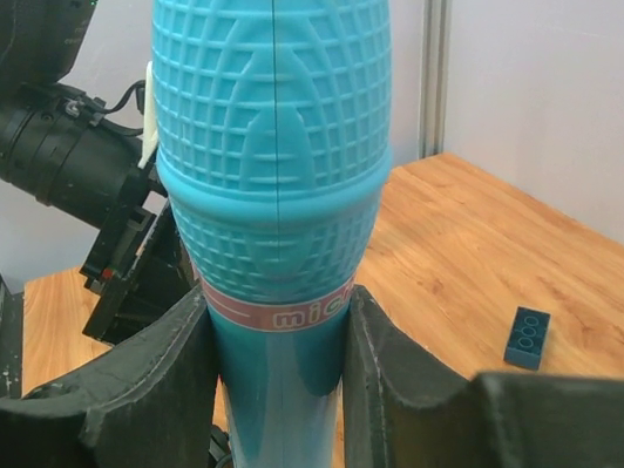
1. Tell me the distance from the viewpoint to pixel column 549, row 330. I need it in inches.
Depth: 20.7in.
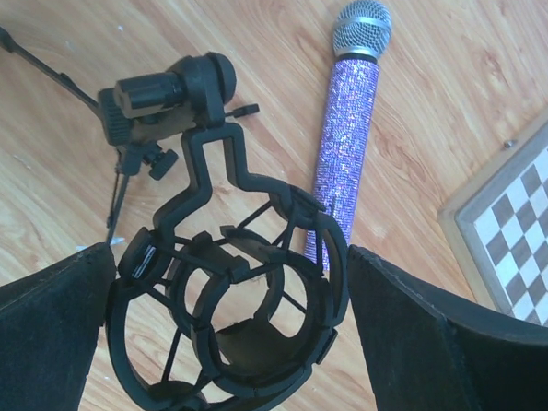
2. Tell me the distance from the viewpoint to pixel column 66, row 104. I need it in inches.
Depth: 10.6in.
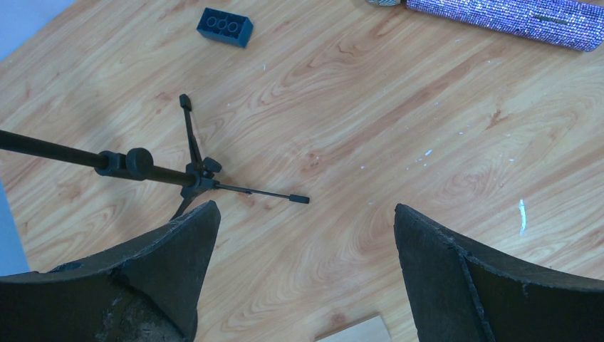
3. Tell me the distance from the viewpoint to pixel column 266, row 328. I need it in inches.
Depth: 13.2in.
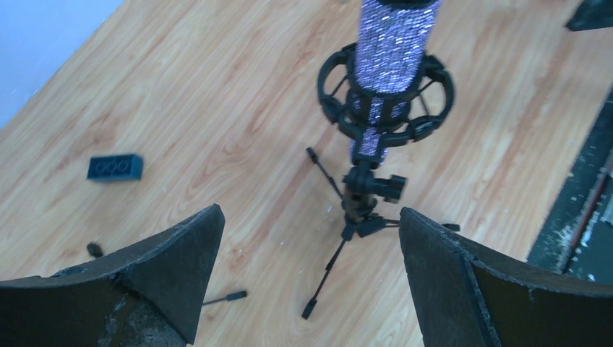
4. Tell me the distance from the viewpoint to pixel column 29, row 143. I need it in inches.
Depth: 18.1in.
